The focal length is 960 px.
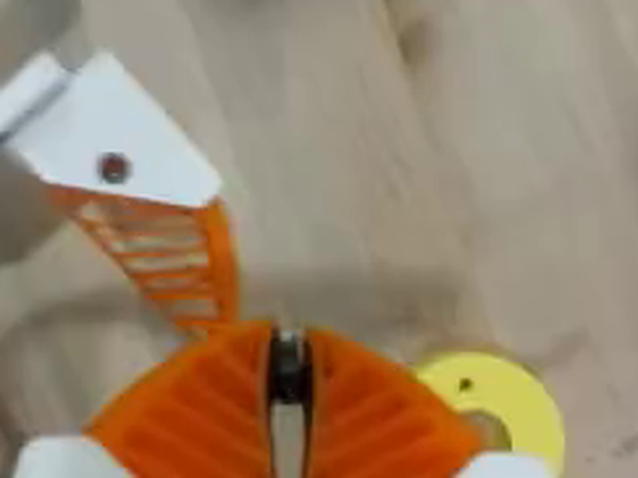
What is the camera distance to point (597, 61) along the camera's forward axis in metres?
0.479

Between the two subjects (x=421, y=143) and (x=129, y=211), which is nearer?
(x=129, y=211)

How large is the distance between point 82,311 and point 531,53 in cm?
24.8

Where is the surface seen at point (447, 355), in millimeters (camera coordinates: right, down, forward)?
(61, 56, 460)

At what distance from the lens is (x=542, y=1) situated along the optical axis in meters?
0.476

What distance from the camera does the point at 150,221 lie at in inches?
11.50

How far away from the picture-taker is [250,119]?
1.501 feet

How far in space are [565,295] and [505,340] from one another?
37 millimetres

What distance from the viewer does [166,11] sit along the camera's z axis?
452 millimetres

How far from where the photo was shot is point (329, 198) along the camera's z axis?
46.3 cm

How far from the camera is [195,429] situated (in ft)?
0.518

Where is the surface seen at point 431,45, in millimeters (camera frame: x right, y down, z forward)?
(53, -92, 469)

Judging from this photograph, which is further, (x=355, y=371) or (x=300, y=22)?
(x=300, y=22)

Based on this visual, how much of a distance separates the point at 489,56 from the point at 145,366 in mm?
222

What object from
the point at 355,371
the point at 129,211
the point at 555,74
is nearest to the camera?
the point at 355,371

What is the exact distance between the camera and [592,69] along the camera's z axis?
0.479m

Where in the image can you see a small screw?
(290, 371)

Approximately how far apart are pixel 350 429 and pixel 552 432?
319 millimetres
